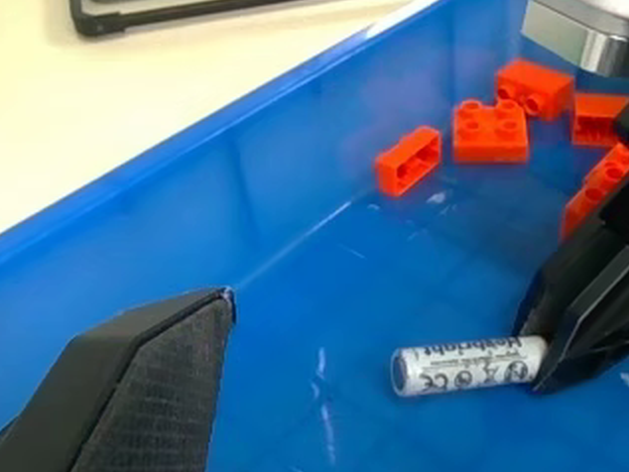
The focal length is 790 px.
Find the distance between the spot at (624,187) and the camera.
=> ~21.2cm
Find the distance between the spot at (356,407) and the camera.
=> ~22.7cm
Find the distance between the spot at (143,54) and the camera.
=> ~41.6cm
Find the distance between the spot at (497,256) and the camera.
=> ~26.9cm
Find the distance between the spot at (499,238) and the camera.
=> ~27.6cm
